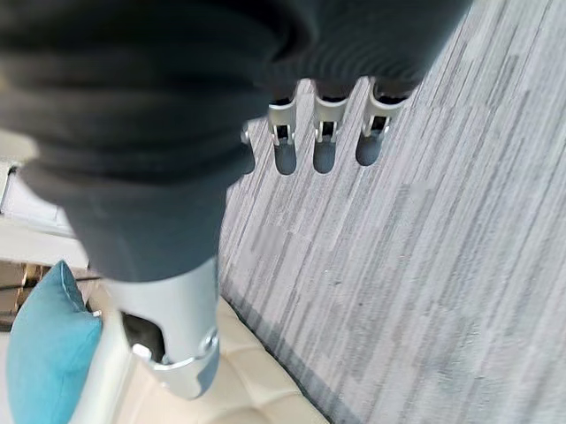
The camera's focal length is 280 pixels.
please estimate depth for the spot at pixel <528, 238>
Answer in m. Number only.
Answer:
0.506
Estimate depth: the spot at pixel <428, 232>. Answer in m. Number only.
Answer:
0.640
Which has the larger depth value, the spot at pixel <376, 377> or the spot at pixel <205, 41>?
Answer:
spot at pixel <376, 377>
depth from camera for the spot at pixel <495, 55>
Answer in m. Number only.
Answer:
0.620
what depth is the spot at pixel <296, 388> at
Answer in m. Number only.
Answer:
0.746
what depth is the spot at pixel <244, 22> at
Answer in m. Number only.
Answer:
0.043
